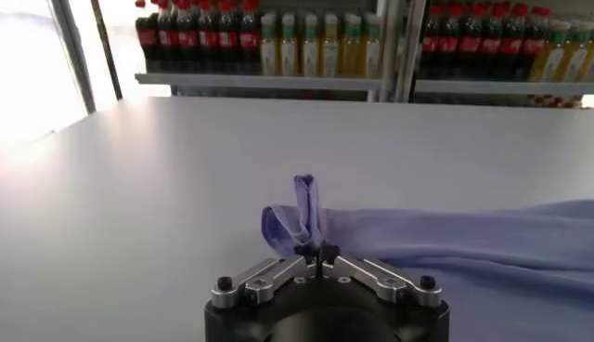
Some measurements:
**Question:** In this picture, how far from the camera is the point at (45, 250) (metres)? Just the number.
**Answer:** 0.248

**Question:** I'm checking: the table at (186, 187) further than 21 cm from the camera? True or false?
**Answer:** True.

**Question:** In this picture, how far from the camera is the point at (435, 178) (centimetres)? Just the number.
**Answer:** 35.9

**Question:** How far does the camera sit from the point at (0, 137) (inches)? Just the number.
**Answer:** 78.9

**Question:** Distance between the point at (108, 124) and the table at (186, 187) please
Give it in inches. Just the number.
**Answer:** 9.8

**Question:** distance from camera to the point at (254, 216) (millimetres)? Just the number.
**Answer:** 294

